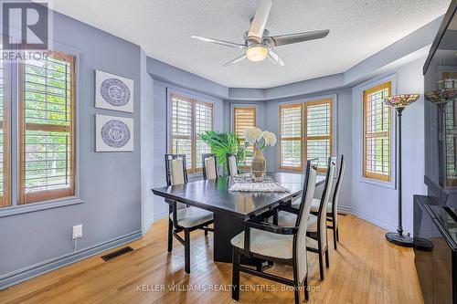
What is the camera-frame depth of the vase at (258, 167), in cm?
265.0
